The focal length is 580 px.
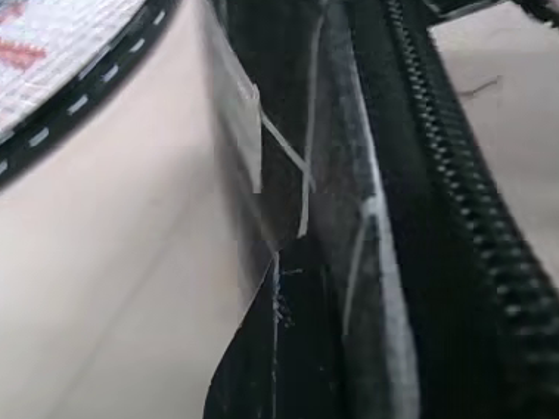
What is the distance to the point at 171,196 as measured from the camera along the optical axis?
26.3 centimetres

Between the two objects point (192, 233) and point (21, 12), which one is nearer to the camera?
point (192, 233)

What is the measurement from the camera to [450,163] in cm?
6.1

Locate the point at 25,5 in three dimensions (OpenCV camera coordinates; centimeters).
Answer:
(-20.1, -16.3, 46.1)

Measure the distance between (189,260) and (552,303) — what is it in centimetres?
18.5

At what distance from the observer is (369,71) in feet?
0.223

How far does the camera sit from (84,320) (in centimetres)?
22.7

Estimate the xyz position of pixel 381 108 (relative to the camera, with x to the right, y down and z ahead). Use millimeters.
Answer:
(11, -11, 65)

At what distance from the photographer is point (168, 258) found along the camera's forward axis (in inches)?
9.30

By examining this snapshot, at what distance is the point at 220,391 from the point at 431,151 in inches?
1.46

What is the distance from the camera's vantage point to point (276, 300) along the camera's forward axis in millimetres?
68

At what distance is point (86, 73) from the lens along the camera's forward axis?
32.5cm

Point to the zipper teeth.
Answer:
(506,263)

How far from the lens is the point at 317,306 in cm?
6.7

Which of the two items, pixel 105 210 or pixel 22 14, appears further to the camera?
pixel 22 14

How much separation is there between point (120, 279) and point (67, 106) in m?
0.128
